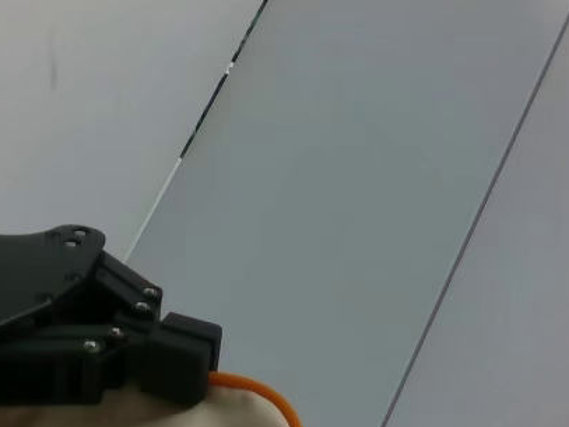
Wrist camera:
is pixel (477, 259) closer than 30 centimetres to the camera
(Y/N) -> N
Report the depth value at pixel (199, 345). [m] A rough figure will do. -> 0.24 metres
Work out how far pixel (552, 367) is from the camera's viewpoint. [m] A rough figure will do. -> 0.57 metres
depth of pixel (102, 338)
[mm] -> 234 millimetres
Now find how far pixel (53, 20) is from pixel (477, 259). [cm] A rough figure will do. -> 49 centimetres
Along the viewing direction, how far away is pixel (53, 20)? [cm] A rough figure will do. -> 86 centimetres
